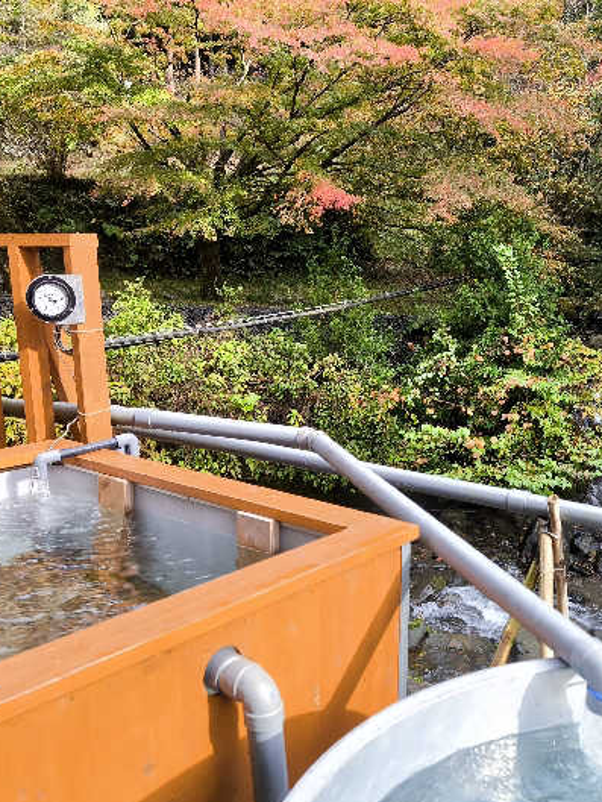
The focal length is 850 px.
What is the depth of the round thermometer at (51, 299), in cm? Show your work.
Endpoints: (25, 299), (77, 299)
Actual span ~ 20.4 cm
Span in pixels = 77 - 25 = 52 px
Depth = focal length * actual span / span in pixels = 850 * 20.4 / 52 = 333.5 cm
